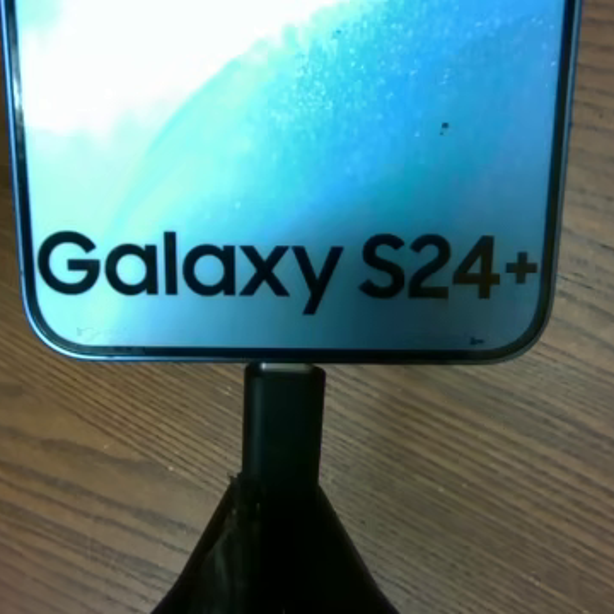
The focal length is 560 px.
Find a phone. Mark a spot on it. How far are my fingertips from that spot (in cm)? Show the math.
Where the fingertips would meet: at (289, 507), depth ≈ 9.5 cm
Phone: at (289, 159), depth ≈ 7.3 cm
Forward = object depth - fingertip depth = 7.3 - 9.5 = -2.2 cm
Right of the fingertips ≈ 0.0 cm
Down from the fingertips ≈ -5.4 cm
Straight-line distance = sqrt(forward^2 + right^2 + down^2) = sqrt((-2.2)^2 + 0.0^2 + (-5.4)^2) = 5.8 cm
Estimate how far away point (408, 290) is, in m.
0.075
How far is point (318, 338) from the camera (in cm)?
7.6
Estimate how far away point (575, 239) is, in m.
0.203
